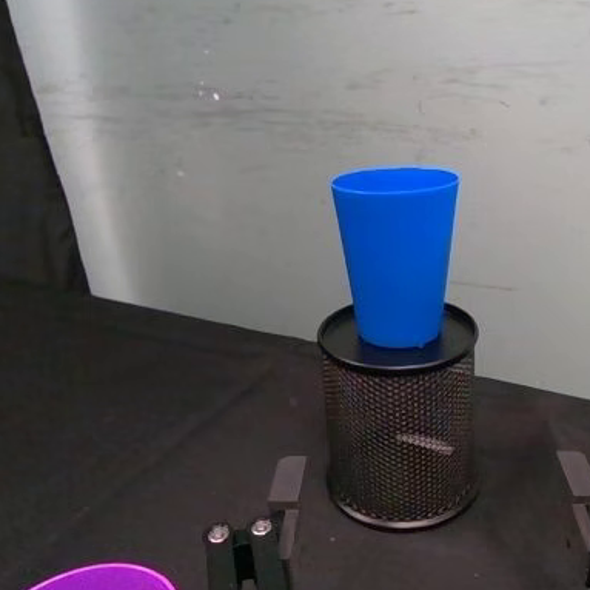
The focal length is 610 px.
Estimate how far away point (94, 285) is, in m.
1.088
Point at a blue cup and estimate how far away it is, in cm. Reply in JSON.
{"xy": [396, 211], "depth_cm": 27.0}
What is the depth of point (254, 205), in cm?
87.6
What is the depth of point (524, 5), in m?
0.636
